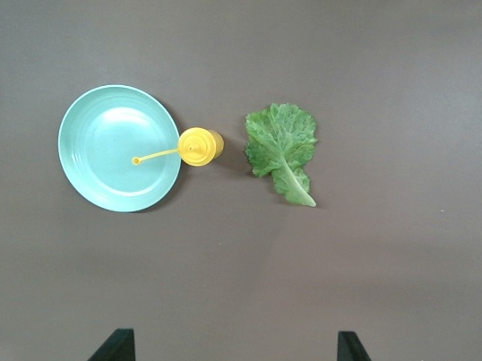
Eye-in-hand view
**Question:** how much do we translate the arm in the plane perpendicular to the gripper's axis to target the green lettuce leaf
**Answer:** 4.7 cm to the right; 12.9 cm up

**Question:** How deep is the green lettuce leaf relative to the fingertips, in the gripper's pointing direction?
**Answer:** approx. 39.8 cm

